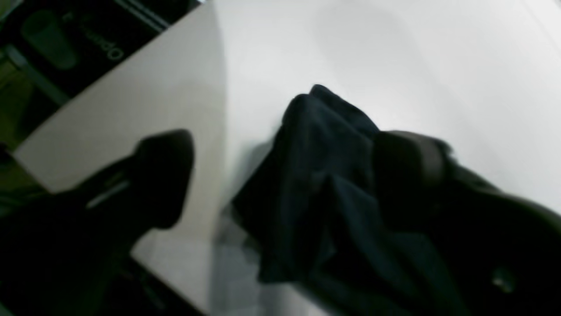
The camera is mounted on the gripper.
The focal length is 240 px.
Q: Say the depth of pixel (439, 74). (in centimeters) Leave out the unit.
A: 23.5
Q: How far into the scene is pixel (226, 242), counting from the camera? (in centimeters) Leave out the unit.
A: 15.5
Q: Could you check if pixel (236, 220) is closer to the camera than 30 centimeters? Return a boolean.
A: True
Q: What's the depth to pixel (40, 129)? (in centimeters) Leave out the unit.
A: 16.5
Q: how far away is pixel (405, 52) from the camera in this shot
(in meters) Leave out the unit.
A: 0.240
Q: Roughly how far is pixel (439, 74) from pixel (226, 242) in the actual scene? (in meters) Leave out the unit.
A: 0.250
